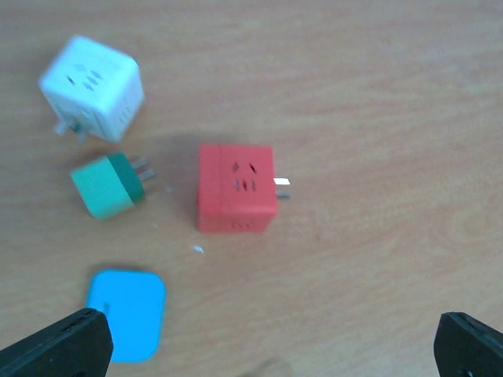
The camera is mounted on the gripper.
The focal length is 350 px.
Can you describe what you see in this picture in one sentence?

Several small colourful objects, including red, white and green plug adapters and a blue rounded item, lie on a wood-grain surface, with dark gripper fingers at the lower corners.

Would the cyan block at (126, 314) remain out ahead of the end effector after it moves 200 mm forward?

no

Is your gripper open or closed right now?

My gripper is open.

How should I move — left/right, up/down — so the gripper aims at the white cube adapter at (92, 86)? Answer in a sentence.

To center the white cube adapter at (92, 86) on the tool axis, the gripper moves 144 mm to the left and 36 mm up.

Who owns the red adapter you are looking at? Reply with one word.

Unknown

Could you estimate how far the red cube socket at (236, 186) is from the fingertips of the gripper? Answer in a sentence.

Distance from the claw tips to the red cube socket at (236, 186) is estimated at 184 mm.

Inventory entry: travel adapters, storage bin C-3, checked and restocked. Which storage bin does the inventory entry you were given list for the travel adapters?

Bin C-3

